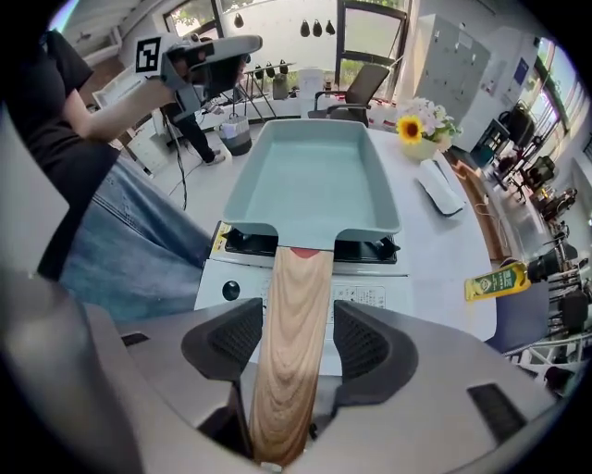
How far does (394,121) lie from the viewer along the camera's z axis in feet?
4.887

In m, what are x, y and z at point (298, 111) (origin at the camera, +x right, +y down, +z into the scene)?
(0.016, -1.931, 1.814)

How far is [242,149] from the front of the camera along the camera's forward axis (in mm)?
1715

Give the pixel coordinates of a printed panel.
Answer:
(366,296)

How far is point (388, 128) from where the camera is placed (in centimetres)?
158.1

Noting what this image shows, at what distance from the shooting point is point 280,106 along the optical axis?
1.774 m

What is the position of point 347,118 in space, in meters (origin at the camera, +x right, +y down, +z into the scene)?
(0.453, -1.046, 1.022)

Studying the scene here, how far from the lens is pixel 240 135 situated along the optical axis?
1.574 metres

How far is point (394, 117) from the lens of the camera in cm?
143.0

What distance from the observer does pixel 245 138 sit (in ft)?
5.415

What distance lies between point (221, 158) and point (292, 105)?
1.377 metres

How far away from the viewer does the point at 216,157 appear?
172.6 centimetres
